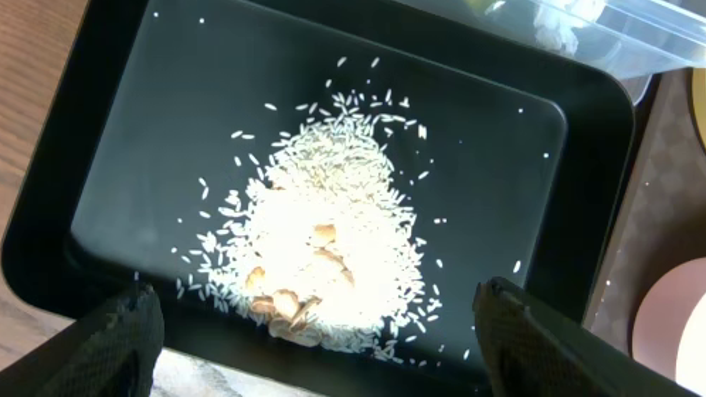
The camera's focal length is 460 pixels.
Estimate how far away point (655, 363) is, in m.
0.227
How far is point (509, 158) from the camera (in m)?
0.259
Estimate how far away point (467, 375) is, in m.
0.252
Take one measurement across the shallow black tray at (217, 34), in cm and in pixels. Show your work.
Actual span ≈ 27.0 cm
Edges: (55, 102), (593, 277)
Span in pixels = √((593 - 55)² + (277 - 102)²) = 566 px
